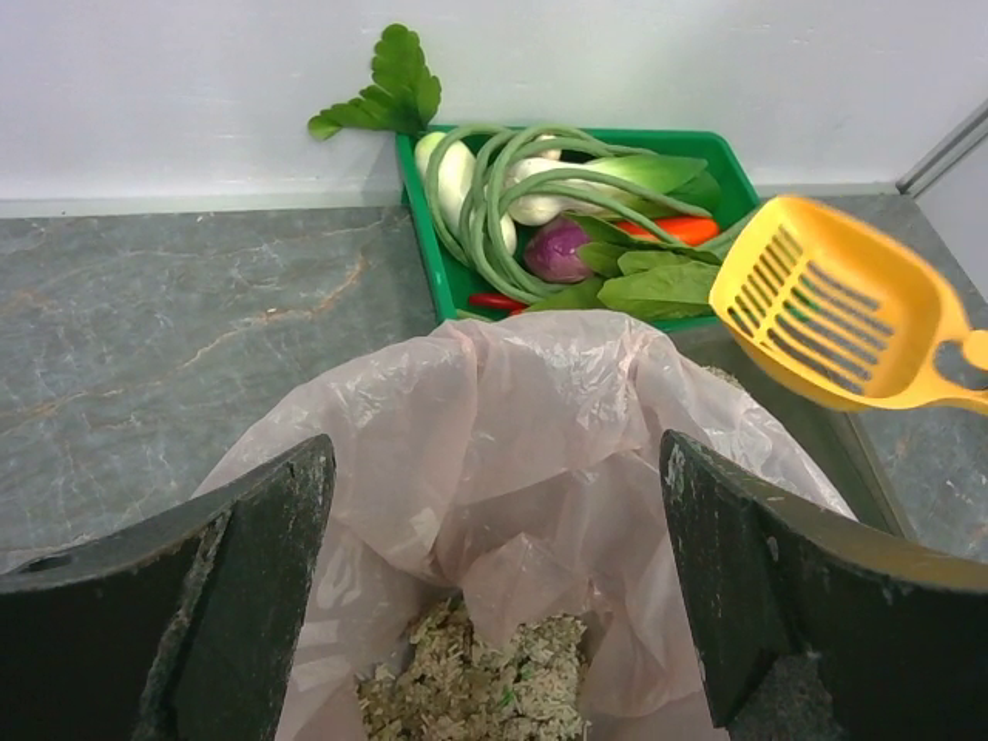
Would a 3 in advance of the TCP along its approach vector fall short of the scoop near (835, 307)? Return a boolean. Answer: True
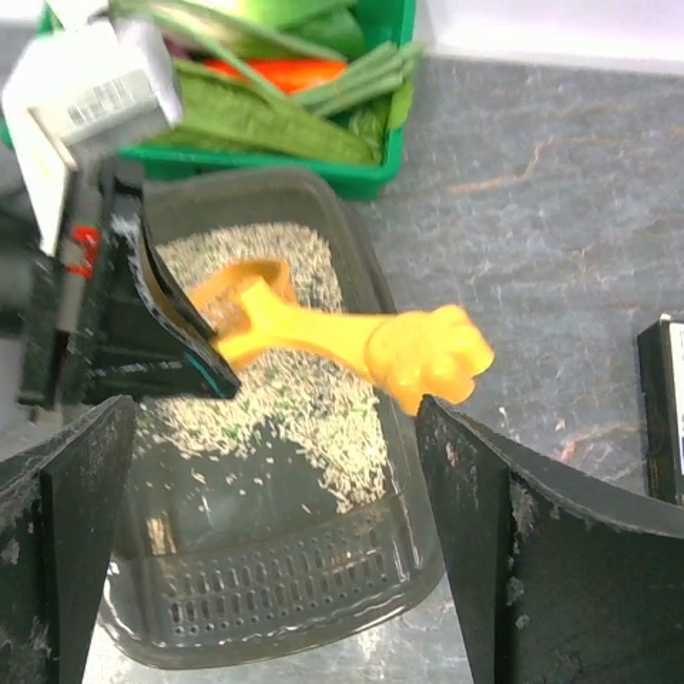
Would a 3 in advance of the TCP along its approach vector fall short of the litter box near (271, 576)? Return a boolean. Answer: False
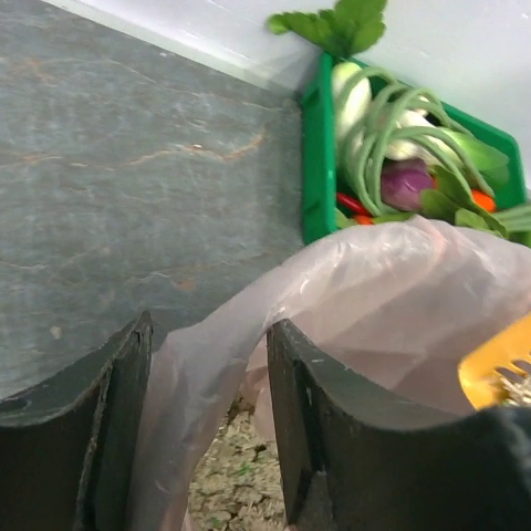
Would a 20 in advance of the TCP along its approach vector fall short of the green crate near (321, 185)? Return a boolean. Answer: False
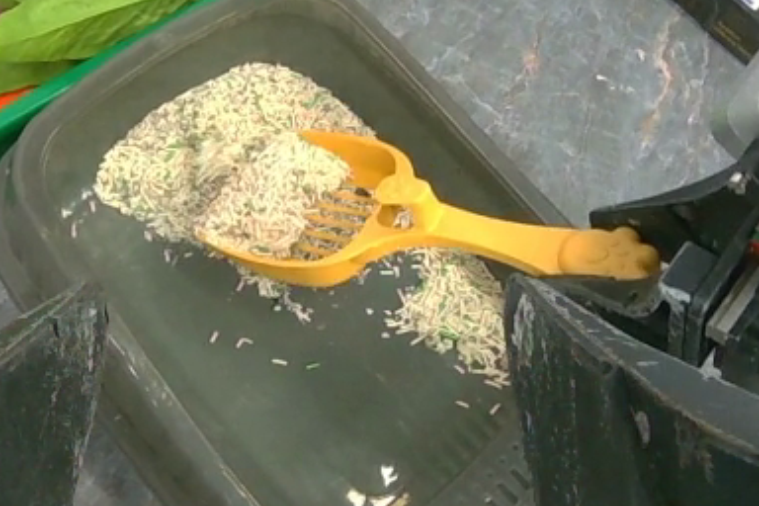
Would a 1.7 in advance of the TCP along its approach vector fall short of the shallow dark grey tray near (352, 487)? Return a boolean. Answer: True
